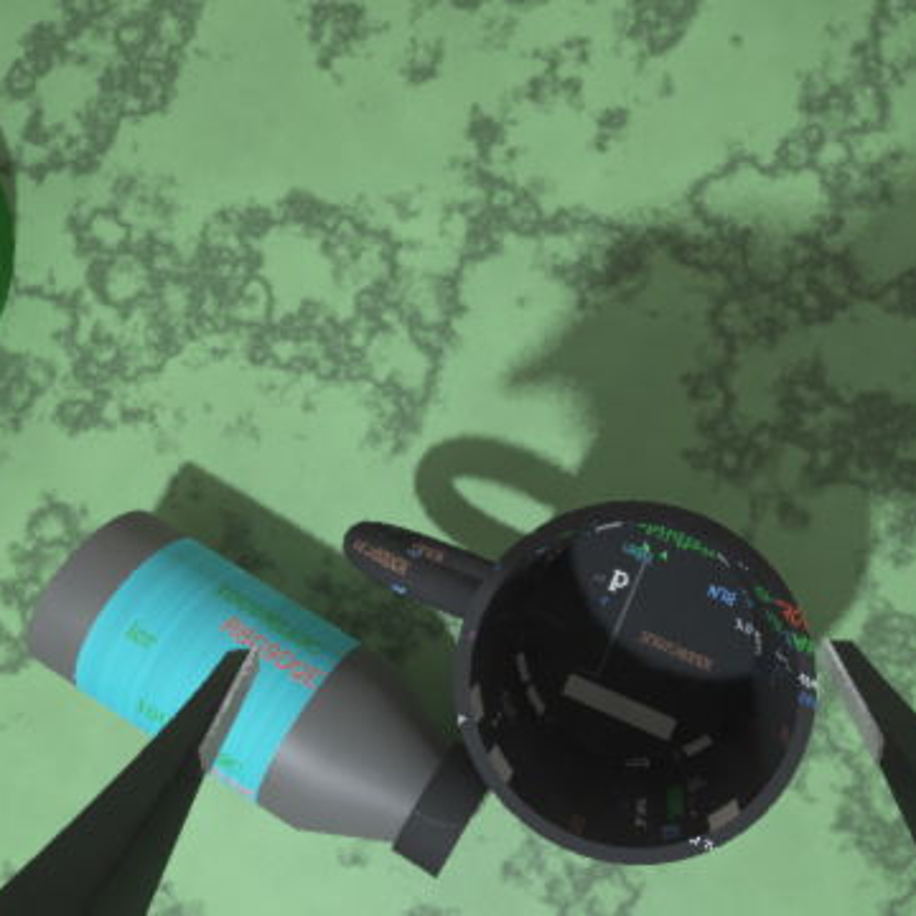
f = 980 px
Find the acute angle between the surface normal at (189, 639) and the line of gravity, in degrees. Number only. 23
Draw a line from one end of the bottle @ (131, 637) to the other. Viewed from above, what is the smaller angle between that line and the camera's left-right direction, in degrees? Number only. 30
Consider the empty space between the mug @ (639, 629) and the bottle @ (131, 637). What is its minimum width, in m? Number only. 0.010
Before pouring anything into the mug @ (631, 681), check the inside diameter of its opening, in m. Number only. 0.067
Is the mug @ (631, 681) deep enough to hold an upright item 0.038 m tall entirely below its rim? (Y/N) Y
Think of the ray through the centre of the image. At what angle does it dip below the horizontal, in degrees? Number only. 78
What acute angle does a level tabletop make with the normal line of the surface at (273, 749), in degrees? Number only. 86
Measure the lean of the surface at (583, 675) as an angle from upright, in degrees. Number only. 90
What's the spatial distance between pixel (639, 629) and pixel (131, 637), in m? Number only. 0.126
